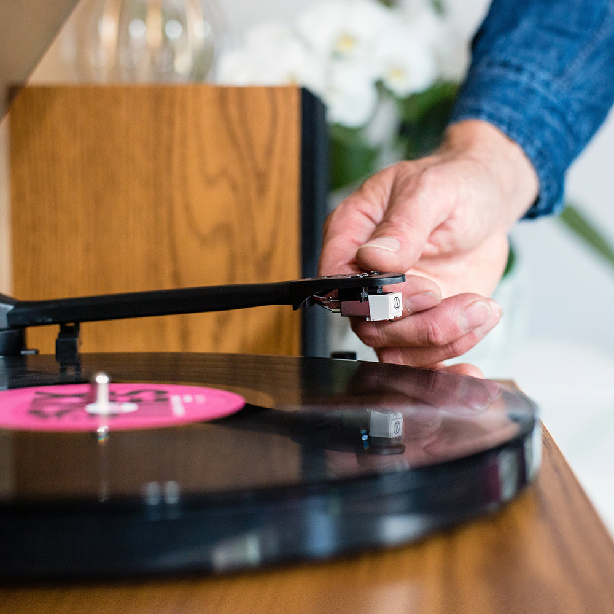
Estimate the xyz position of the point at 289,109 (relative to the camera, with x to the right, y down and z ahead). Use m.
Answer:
(-0.02, -0.24, 0.85)

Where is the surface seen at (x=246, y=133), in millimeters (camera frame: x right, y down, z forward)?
(-74, -211, 846)

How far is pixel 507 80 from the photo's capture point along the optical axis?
0.92 metres

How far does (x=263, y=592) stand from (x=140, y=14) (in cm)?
89

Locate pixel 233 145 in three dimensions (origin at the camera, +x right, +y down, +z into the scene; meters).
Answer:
(-0.09, -0.20, 0.85)

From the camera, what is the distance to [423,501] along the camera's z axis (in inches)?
9.0

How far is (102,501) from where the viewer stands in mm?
202

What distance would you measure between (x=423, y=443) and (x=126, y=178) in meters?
0.67

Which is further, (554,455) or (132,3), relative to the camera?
(132,3)

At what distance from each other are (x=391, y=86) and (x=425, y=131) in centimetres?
13

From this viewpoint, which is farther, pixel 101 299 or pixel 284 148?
pixel 284 148

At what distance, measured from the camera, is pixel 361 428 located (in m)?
0.30

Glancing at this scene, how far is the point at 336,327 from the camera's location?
1.10 meters

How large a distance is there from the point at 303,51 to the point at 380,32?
0.13 metres

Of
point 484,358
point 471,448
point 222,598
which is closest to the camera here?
point 222,598

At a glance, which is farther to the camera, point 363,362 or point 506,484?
point 363,362

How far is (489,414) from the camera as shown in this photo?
1.05 ft

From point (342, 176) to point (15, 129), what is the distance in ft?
1.81

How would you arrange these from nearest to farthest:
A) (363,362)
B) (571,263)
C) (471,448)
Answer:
(471,448) → (363,362) → (571,263)

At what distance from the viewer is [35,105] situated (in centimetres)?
86

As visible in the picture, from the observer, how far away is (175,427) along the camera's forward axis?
310mm

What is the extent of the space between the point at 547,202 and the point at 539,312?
1.81 ft

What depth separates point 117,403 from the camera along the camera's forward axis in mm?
365
